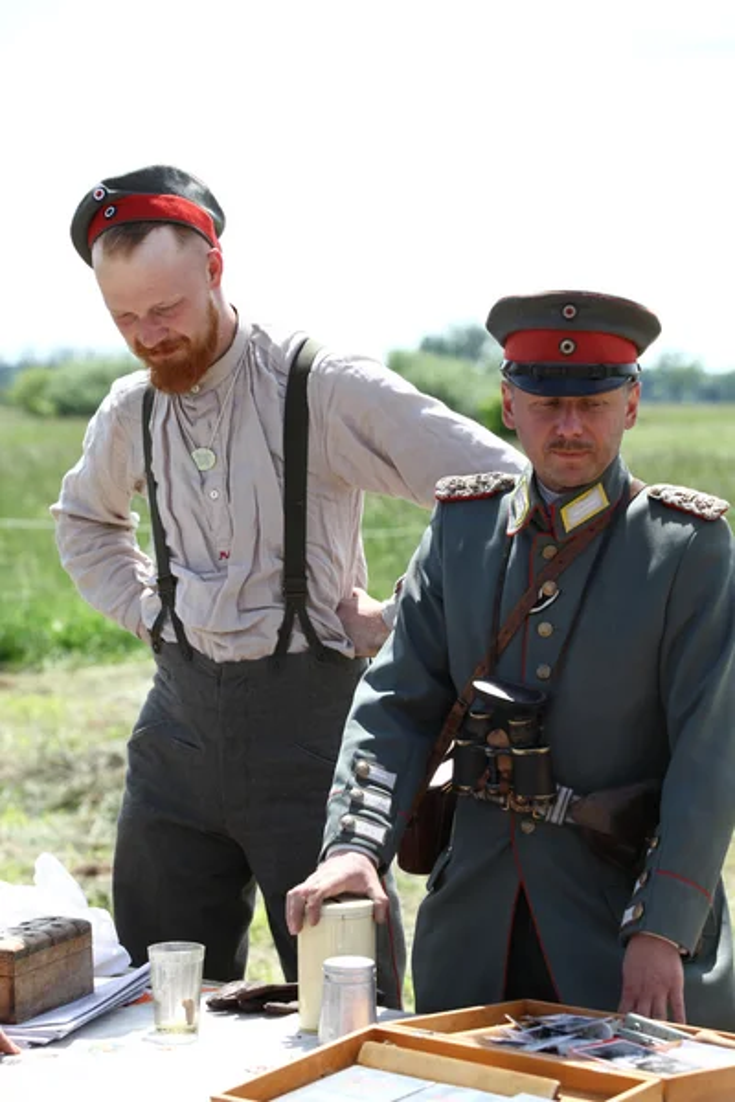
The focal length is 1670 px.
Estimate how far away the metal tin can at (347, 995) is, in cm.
247.9
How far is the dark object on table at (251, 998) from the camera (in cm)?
283.0
